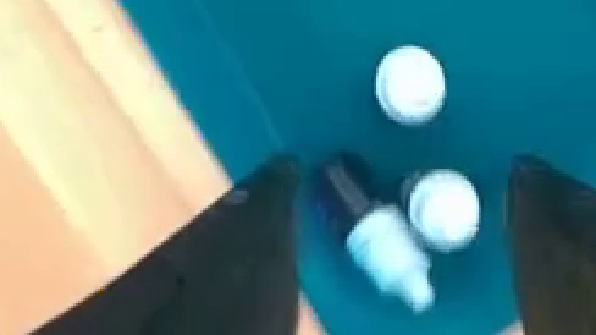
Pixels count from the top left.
measured depth of the white cap at [411, 79]: 20 cm
